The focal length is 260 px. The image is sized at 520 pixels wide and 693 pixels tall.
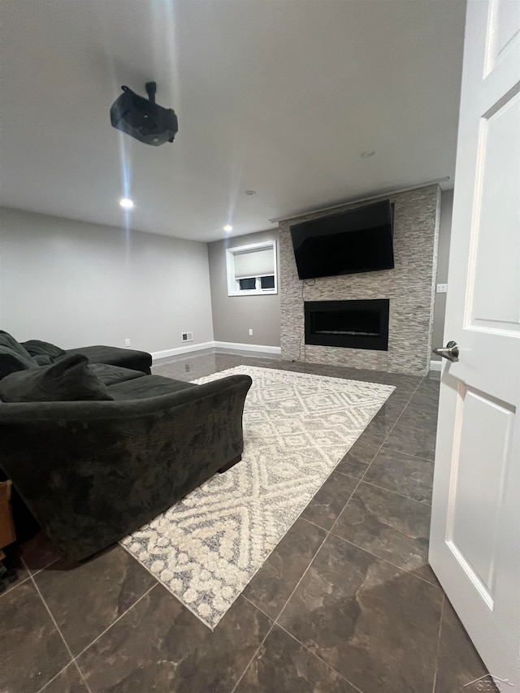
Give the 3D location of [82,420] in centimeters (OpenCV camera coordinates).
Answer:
(-69, 29, 101)

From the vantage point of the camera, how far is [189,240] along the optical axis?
5836mm

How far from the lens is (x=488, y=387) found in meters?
0.74

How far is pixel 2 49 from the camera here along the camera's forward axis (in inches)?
55.6

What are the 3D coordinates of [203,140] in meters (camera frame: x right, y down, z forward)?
(-0.49, -1.79, 2.29)

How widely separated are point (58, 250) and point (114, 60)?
3428 millimetres

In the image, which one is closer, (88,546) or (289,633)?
(289,633)

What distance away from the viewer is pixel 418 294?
3584 millimetres

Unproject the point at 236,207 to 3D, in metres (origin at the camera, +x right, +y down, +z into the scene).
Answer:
(-0.35, -2.08, 3.93)

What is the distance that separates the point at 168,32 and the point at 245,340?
15.8 ft

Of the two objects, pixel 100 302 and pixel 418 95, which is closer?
pixel 418 95

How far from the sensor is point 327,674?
797 millimetres

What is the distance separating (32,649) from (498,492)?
155cm

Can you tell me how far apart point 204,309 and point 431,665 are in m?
6.08

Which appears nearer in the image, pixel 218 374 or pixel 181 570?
pixel 181 570

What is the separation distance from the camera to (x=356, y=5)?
127 cm

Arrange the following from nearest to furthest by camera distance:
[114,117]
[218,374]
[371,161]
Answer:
[114,117] → [371,161] → [218,374]

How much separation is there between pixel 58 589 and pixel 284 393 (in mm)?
2385

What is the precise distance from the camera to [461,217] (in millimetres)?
850

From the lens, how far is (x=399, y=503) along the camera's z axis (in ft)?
4.76

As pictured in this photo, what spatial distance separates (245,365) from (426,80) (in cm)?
367

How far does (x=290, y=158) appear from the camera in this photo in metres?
2.60

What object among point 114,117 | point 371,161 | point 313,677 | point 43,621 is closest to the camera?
point 313,677
